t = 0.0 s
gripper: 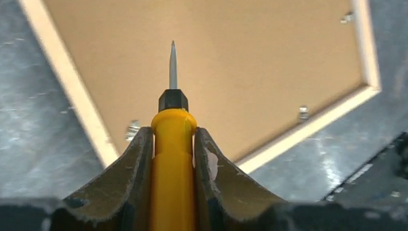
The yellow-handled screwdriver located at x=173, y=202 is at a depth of four inches.
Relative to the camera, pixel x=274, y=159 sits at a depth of seventeen inches.
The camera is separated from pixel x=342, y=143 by nineteen inches.
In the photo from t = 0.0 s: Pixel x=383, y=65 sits eighteen inches from the camera.
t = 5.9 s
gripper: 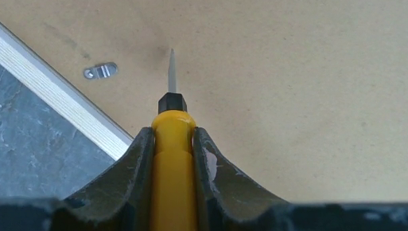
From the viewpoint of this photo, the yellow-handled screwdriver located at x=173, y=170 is five inches away.
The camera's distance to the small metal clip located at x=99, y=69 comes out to eight inches.
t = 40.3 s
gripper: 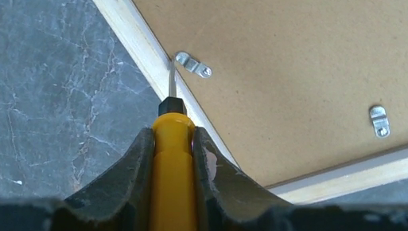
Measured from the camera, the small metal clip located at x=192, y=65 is eight inches away.
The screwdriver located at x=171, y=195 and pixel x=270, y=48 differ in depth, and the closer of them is the screwdriver located at x=171, y=195.
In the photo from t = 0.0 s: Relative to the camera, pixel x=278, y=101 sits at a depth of sixteen inches.
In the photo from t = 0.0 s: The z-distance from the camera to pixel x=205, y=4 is thirteen inches.
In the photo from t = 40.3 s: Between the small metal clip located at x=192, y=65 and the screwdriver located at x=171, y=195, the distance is four inches.
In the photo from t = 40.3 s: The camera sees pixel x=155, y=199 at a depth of four inches.
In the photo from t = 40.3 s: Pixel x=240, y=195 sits three inches from the camera.
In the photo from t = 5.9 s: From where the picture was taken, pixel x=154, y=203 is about four inches away.
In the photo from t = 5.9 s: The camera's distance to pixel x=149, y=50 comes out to eight inches.
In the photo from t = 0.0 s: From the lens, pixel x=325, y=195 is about nineteen inches away.
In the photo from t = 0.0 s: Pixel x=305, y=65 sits sixteen inches from the camera.
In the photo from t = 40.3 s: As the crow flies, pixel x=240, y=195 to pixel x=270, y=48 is five inches.
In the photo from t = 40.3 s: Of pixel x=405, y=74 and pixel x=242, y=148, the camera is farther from pixel x=242, y=148.
